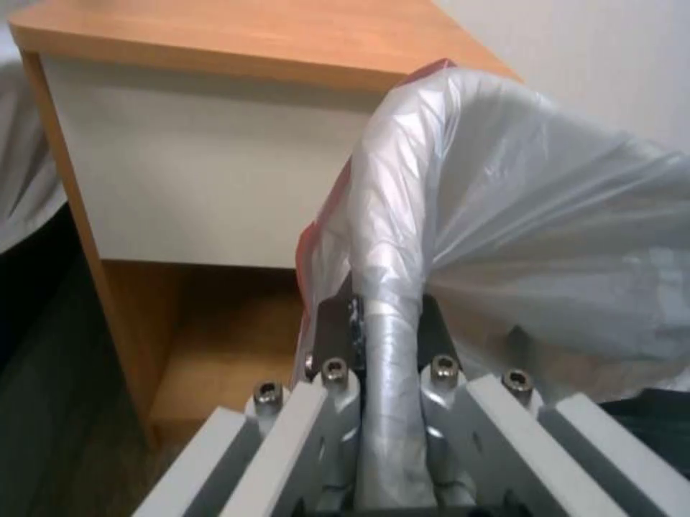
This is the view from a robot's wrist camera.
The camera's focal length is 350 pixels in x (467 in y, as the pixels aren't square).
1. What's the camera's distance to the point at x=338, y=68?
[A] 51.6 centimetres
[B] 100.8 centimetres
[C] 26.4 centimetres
C
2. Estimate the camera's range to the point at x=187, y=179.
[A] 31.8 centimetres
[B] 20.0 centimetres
A
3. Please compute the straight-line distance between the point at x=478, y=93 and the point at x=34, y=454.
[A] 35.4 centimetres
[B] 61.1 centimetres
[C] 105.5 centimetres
B
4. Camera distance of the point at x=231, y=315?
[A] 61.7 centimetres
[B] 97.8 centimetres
A
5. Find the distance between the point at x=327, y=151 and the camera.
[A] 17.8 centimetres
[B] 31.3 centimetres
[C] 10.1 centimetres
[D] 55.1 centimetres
B
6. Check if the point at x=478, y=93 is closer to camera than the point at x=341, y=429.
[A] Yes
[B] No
B
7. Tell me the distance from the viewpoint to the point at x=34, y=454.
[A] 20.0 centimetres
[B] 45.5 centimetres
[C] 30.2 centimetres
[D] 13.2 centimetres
B
